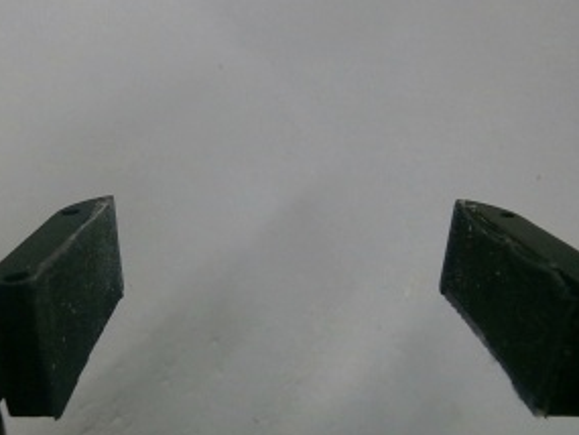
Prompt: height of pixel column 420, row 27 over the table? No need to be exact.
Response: 0.00 meters

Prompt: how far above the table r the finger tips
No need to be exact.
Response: 0.05 meters

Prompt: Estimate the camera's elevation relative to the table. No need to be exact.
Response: 0.15 meters

